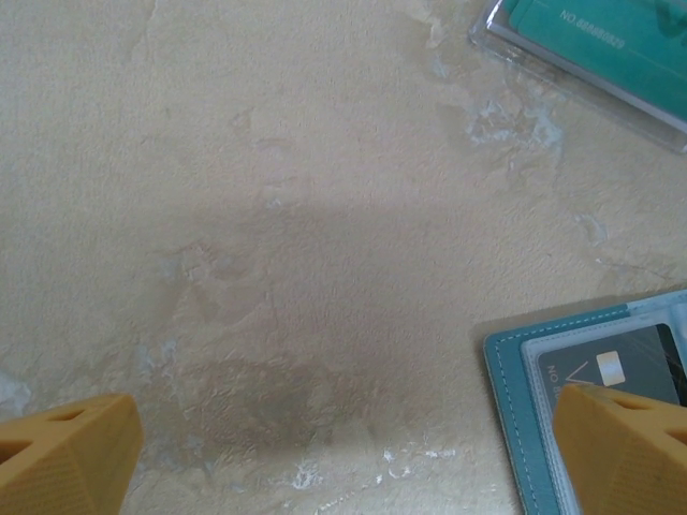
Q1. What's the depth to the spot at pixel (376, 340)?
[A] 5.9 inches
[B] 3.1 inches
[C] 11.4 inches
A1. [A] 5.9 inches

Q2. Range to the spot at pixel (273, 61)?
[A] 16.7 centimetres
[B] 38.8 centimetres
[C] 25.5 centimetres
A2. [A] 16.7 centimetres

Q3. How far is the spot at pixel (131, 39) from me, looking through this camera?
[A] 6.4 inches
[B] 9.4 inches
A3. [A] 6.4 inches

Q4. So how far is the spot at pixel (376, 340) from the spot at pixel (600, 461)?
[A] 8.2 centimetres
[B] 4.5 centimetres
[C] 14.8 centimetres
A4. [A] 8.2 centimetres

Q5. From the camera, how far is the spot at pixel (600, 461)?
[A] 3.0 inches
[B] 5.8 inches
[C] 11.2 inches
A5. [A] 3.0 inches

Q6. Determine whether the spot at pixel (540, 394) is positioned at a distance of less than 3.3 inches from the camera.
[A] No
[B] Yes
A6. [A] No

